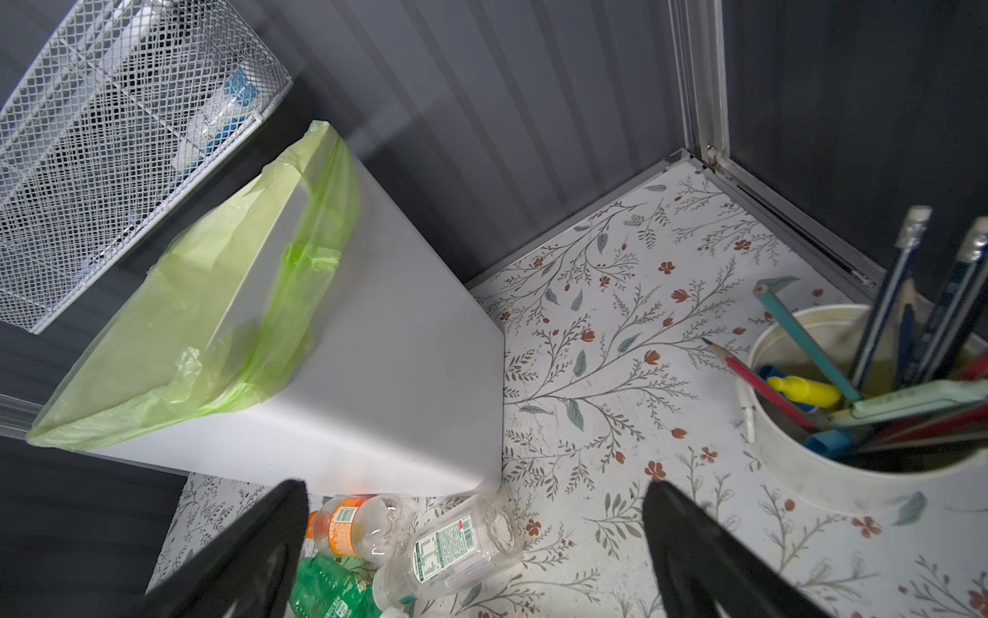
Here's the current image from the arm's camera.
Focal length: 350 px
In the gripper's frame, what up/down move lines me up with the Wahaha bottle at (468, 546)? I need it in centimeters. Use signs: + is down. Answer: 22.8
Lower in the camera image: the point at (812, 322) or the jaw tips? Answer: the jaw tips
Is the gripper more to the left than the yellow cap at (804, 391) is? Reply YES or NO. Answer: YES
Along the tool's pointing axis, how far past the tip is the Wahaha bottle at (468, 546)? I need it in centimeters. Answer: 11.9
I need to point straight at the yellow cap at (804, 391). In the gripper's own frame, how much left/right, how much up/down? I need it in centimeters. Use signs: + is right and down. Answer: [20.8, 5.7]
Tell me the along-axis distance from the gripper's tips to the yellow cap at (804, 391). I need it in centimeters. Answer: 10.6
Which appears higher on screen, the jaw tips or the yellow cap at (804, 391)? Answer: the yellow cap at (804, 391)
